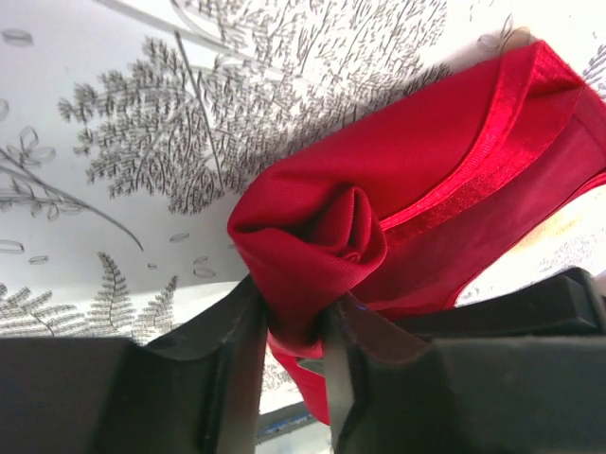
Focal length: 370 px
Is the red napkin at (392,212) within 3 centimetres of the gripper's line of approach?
no

